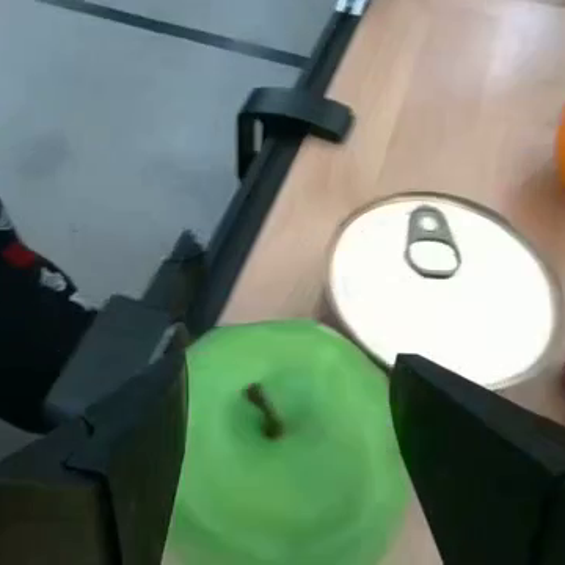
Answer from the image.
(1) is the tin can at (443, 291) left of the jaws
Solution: No.
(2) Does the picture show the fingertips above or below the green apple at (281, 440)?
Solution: Above.
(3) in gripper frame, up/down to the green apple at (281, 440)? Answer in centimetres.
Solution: Down 2.4 cm.
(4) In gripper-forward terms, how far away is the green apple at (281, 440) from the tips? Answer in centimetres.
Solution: Roughly 0.8 cm.
